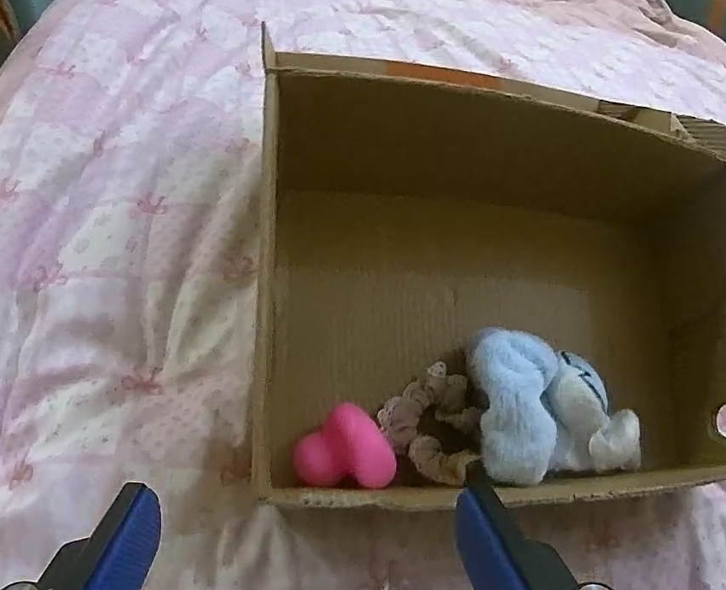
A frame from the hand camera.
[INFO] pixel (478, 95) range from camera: 23.8 cm.
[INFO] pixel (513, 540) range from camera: 8.5 cm.
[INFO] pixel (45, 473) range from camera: 21.5 cm.
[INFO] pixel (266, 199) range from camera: 20.0 cm.
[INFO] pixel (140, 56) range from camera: 43.6 cm.
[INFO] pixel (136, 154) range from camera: 36.7 cm.
